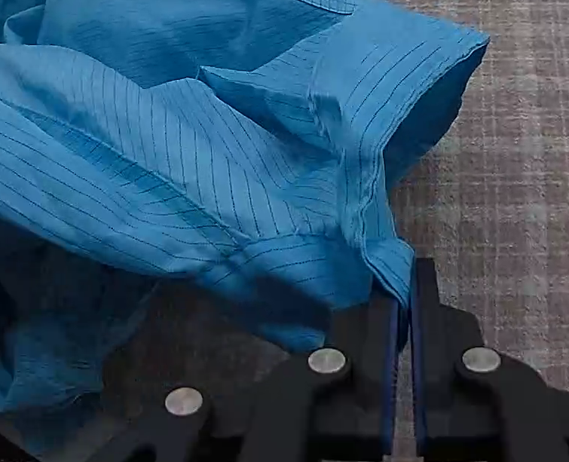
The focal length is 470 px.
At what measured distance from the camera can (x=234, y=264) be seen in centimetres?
13.4

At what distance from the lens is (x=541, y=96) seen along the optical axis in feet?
0.674

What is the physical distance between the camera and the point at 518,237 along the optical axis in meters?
0.198

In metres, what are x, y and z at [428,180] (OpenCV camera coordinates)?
(0.071, -0.024, 0.221)

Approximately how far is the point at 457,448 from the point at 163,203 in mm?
108

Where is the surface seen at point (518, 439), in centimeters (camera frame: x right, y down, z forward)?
(3.3, 3.3, 5.9)

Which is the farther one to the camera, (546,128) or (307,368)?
(546,128)

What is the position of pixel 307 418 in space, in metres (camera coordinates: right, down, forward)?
(0.002, 0.031, 0.073)

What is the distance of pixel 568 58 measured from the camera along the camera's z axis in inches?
7.97

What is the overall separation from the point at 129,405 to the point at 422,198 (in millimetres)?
215

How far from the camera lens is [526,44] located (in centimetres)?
21.3

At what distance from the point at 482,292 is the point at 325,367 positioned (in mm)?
141

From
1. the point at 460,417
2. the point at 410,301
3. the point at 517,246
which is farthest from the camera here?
the point at 517,246

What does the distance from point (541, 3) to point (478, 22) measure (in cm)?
4.2

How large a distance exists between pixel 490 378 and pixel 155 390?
23.0 centimetres

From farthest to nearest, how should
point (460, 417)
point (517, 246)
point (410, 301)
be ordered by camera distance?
point (517, 246) > point (410, 301) > point (460, 417)

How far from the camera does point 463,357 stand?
8.0cm

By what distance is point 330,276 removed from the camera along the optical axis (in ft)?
0.410

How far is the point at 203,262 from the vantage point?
136 millimetres

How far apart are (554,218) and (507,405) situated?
159mm

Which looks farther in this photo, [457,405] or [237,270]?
[237,270]

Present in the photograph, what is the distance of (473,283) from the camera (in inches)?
7.95
